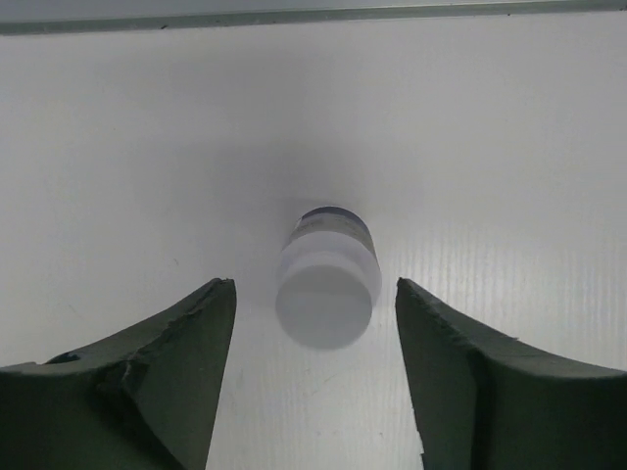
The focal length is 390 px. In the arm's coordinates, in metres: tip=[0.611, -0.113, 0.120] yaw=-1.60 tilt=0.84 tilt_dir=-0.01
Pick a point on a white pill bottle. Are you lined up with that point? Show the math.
White pill bottle: at (329, 271)
Where the gripper would land if it went straight down: (314, 283)
Gap right in the picture ≈ 0.006 m
Gap up in the picture ≈ 0.005 m
Picture right, in the arm's axes = (cos(yaw), sin(yaw)) = (cos(-1.60), sin(-1.60)) = (-0.029, -1.000)
Picture up, in the arm's axes = (-sin(yaw), cos(yaw)) = (1.000, -0.029)
Move = gap right * picture right + gap up * picture up = 0.006 * (-0.029, -1.000) + 0.005 * (1.000, -0.029) = (0.005, -0.006) m
New position = tip + move = (0.611, -0.113) + (0.005, -0.006) = (0.616, -0.119) m
Distance to move = sqrt(0.005^2 + (-0.006)^2) = 0.008 m
Lined up (within 0.02 m)? 0.008 < 0.02, so yes
